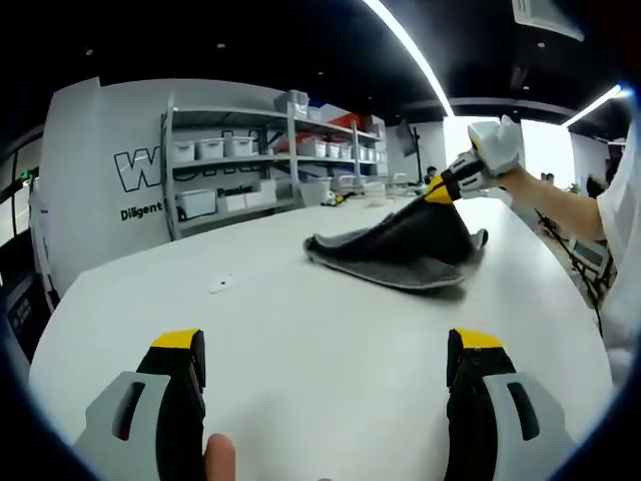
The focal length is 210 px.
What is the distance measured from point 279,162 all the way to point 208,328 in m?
3.125

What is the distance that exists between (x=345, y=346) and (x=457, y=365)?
132mm

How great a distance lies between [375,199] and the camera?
1125 millimetres

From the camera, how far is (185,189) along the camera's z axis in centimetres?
205.7

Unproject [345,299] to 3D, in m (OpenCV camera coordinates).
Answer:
(0.027, 0.078, 0.278)

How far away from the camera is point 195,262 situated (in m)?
0.465

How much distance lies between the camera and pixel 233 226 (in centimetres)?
90.3

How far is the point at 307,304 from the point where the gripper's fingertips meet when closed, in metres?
0.154

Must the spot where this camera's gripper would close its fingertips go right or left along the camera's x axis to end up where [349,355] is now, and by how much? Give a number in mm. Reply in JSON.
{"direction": "right", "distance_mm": 25}

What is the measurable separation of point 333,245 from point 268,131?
9.895 feet

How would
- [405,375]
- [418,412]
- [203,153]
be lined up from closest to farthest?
[418,412] → [405,375] → [203,153]

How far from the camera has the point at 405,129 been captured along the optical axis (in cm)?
189.4

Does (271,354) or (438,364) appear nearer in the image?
(438,364)

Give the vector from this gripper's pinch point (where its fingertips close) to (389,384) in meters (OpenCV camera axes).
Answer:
(0.055, 0.065, 0.014)

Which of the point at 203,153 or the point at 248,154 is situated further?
the point at 248,154

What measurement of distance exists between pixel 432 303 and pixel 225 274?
0.363 m

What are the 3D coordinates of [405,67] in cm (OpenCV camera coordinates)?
(144.0, -310.4, 265.8)

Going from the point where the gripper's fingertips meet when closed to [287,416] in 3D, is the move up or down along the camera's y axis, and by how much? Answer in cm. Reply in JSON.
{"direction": "down", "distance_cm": 7.8}

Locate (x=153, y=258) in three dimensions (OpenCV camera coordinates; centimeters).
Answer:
(-55.5, 5.5, 52.5)

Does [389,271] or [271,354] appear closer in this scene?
[271,354]

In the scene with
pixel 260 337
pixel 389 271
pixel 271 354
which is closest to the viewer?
pixel 271 354

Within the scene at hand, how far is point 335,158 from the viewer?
3162mm

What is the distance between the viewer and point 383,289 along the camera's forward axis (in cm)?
29.2

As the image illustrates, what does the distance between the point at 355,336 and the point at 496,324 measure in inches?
6.62

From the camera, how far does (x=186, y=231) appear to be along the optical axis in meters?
2.080

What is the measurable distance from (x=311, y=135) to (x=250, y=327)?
12.877 ft

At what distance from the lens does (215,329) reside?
0.718ft
